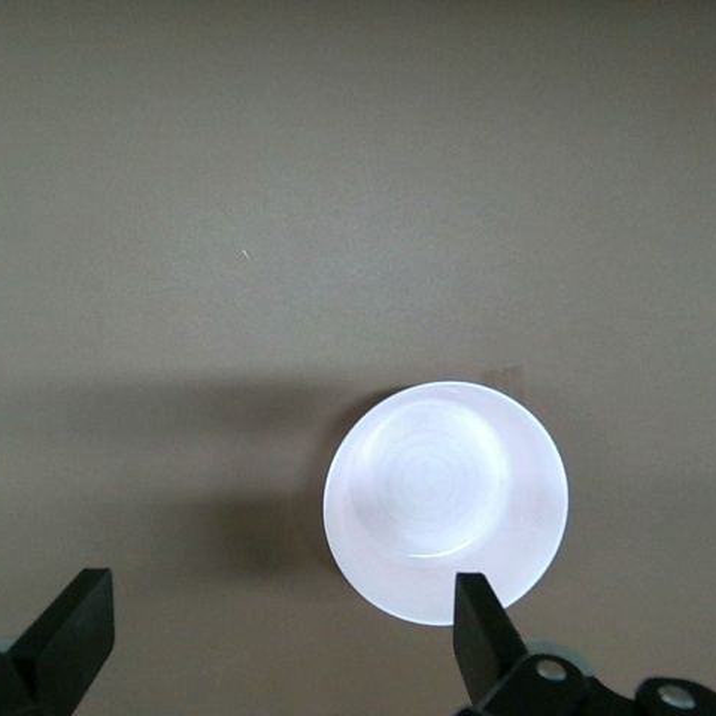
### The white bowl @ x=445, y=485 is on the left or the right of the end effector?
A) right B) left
A)

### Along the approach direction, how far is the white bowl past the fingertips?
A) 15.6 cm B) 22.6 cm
A)

